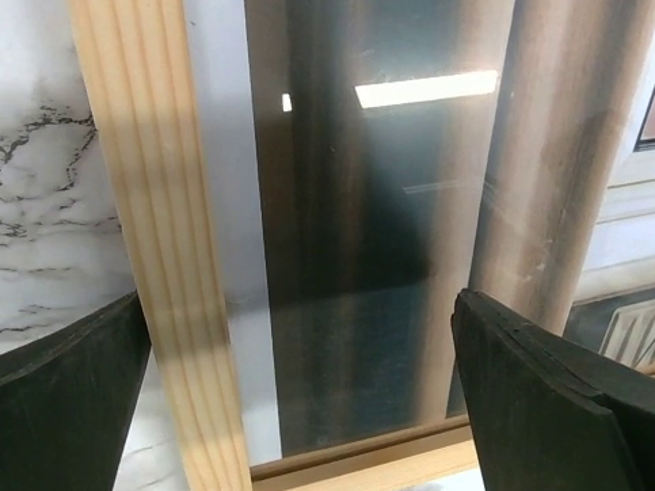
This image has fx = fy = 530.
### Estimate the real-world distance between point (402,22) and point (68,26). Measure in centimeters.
7.2 cm

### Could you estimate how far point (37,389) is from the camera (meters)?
0.087 m

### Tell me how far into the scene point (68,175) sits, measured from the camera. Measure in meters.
0.125 m

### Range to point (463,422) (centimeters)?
20.7 cm

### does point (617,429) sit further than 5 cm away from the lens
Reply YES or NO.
YES

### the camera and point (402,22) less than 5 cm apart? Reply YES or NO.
NO

